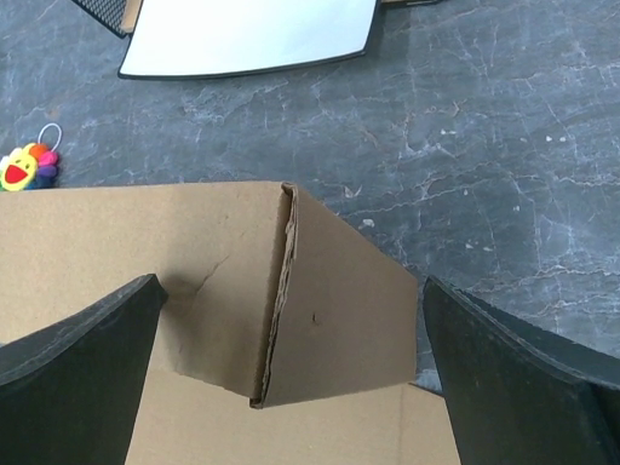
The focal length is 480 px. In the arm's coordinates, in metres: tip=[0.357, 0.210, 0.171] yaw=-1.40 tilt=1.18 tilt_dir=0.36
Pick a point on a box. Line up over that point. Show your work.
Box: at (288, 311)
Going straight down, the gripper lands at: (292, 287)
Offset right in the image ≈ 0.003 m
Offset up in the image ≈ -0.008 m
Image right, in the arm's axes = (cos(yaw), sin(yaw)) = (cos(-1.40), sin(-1.40)) = (0.170, -0.985)
Image up, in the arm's axes = (-sin(yaw), cos(yaw)) = (0.985, 0.170)
Move = offset right × image right + offset up × image up = 0.003 × (0.170, -0.985) + (-0.008) × (0.985, 0.170) = (-0.007, -0.004) m
Goal = tip + move = (0.357, 0.210) + (-0.007, -0.004) = (0.350, 0.206) m
Length of the move = √((-0.007)² + (-0.004)²) = 0.008 m
Lined up before moving (within 0.02 m)? 0.008 < 0.02, so yes
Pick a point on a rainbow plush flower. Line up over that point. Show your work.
Rainbow plush flower: at (29, 168)
Going straight down, the gripper lands at: (292, 287)
Offset right in the image ≈ -0.338 m
Offset up in the image ≈ 0.148 m
Image right, in the arm's axes = (cos(yaw), sin(yaw)) = (cos(-1.40), sin(-1.40)) = (0.170, -0.985)
Image up, in the arm's axes = (-sin(yaw), cos(yaw)) = (0.985, 0.170)
Move = offset right × image right + offset up × image up = -0.338 × (0.170, -0.985) + 0.148 × (0.985, 0.170) = (0.088, 0.358) m
Goal = tip + move = (0.357, 0.210) + (0.088, 0.358) = (0.445, 0.568) m
Length of the move = √(0.088² + 0.358²) = 0.369 m
Lined up before moving (within 0.02 m)? 0.369 ≥ 0.02, so no
